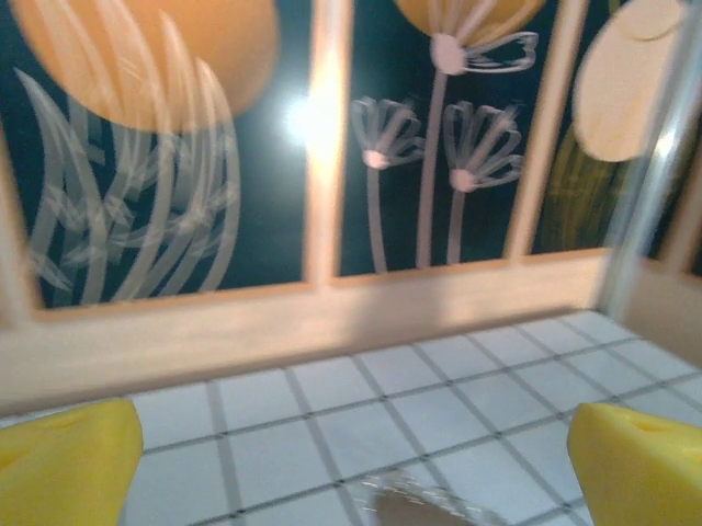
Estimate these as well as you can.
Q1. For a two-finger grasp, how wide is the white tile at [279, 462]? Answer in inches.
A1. 3.4

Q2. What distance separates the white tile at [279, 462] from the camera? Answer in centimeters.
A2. 44.8

